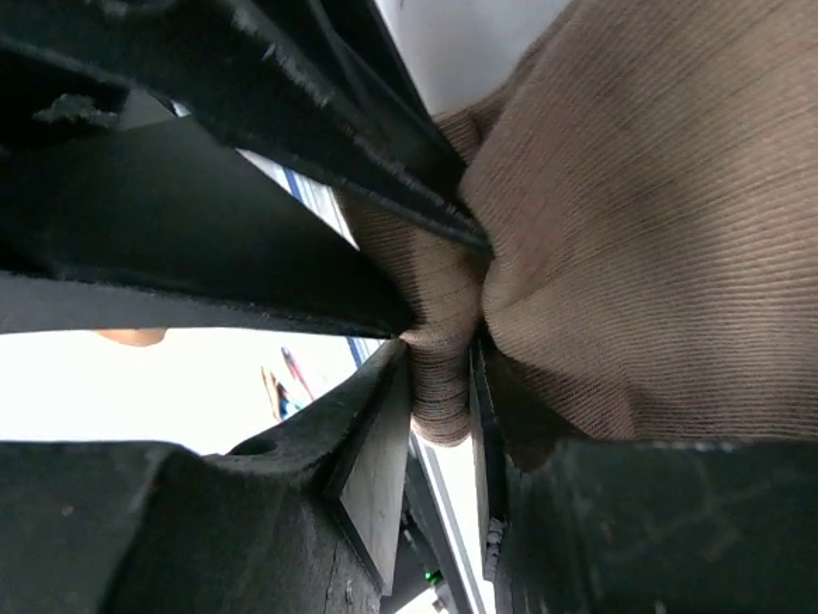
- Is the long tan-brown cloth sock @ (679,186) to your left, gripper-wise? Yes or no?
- no
